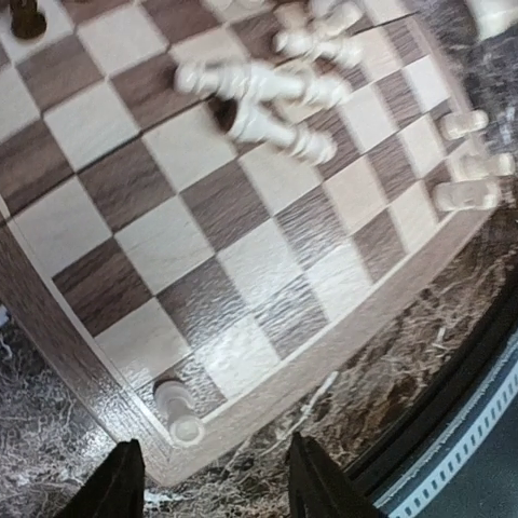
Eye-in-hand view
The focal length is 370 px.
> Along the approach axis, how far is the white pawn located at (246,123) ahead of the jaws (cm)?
~8.5 cm
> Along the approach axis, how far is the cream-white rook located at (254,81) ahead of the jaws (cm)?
~9.2 cm
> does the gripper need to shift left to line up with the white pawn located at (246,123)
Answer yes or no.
no
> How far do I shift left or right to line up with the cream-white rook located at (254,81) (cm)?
1.6 cm to the right
